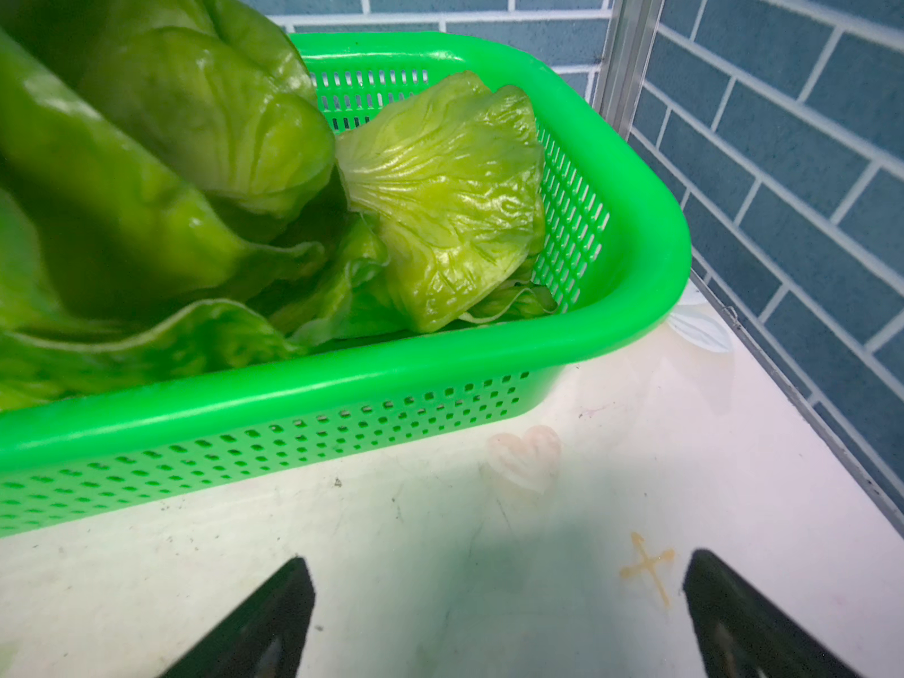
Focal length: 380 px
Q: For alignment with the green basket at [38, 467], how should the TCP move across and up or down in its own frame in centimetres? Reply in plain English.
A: 10 cm left and 3 cm up to line up with the green basket.
